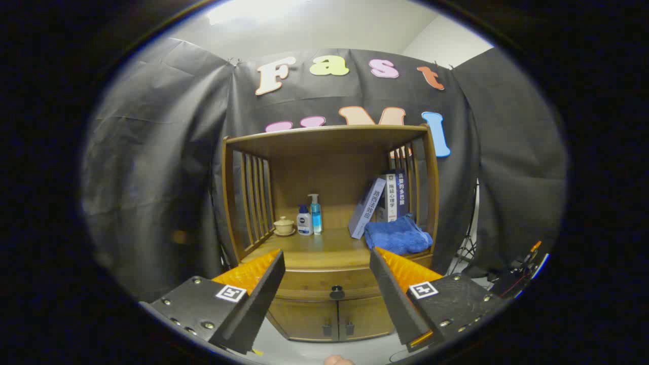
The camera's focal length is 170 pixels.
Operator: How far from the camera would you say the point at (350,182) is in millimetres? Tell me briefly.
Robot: Around 725 mm.
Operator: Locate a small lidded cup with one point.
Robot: (284,225)
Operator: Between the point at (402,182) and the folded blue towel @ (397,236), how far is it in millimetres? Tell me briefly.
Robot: Looks like 233 mm.
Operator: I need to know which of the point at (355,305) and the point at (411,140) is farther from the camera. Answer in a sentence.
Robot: The point at (411,140) is the farther one.
